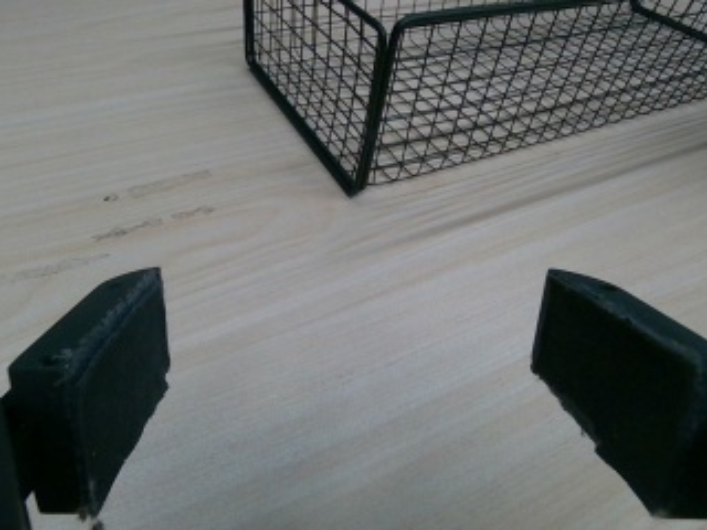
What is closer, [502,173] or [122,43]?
[502,173]

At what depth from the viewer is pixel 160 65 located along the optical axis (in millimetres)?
306

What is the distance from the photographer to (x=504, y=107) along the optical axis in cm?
30.5

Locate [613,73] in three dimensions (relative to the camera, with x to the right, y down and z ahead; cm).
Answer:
(18.3, -13.6, 35.6)

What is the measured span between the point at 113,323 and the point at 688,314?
0.732 ft

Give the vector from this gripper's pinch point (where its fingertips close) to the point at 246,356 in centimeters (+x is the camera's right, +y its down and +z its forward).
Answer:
(-3.8, 2.6, 5.8)

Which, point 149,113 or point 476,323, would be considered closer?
point 476,323

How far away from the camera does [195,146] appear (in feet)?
0.824

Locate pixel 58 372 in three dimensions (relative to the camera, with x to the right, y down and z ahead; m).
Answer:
(-0.039, 0.014, 0.060)

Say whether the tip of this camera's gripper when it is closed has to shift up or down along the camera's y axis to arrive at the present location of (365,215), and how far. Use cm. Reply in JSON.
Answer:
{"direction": "up", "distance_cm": 3.1}

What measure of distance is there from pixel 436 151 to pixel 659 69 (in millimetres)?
215

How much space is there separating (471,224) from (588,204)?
0.218 feet

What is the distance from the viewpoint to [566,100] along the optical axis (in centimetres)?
32.4

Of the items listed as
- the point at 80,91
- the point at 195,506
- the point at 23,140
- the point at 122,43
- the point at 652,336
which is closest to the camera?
the point at 652,336

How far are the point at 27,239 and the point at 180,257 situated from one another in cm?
6.8

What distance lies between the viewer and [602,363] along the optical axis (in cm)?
8.4

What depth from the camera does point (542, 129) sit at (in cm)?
29.6

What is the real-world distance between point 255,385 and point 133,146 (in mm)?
156

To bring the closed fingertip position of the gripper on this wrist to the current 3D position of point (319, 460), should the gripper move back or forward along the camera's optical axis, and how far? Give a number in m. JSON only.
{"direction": "forward", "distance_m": 0.037}

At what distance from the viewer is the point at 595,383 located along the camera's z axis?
0.085m

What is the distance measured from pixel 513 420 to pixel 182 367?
0.117m

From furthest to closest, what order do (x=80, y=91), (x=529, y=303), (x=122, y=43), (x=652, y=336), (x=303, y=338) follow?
(x=122, y=43), (x=80, y=91), (x=529, y=303), (x=303, y=338), (x=652, y=336)

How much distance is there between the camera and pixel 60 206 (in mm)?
211

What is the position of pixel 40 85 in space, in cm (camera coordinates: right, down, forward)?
(-19.3, -11.1, 27.7)

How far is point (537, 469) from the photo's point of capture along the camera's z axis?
159 millimetres

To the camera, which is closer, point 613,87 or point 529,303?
point 529,303

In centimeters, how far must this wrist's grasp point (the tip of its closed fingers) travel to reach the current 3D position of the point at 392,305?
8.3
